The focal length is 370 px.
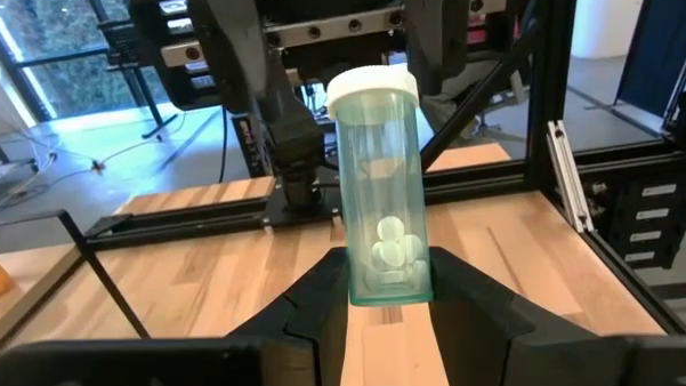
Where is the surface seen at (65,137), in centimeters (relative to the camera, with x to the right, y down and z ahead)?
(-301.3, -60.0, 407.0)

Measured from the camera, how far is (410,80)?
10.3 cm

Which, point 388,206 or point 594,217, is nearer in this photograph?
point 388,206

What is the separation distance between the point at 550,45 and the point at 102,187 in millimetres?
3257

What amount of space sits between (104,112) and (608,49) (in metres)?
5.142

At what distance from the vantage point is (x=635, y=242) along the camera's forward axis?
0.570 meters

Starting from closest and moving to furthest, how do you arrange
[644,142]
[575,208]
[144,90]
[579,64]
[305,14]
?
[305,14]
[575,208]
[644,142]
[579,64]
[144,90]

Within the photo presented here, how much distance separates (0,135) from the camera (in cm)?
352.1

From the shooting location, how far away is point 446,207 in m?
0.552

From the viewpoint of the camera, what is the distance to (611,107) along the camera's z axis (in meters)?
2.626

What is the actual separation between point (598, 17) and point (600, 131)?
159.0cm

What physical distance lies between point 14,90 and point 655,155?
513.6cm

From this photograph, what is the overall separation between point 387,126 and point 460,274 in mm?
43

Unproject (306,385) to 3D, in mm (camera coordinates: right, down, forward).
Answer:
(-5, 27, 52)

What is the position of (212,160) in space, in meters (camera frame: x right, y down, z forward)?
(-1.037, -0.258, 2.985)

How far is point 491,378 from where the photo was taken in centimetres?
6.4

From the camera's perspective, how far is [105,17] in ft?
12.021

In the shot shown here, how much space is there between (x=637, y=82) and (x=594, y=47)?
1.113 meters

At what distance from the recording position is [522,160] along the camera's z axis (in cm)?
58.5

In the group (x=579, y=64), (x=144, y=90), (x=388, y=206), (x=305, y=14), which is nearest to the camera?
(x=388, y=206)

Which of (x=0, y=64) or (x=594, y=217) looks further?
(x=0, y=64)

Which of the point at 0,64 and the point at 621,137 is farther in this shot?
the point at 0,64

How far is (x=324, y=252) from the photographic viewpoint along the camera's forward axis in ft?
1.673
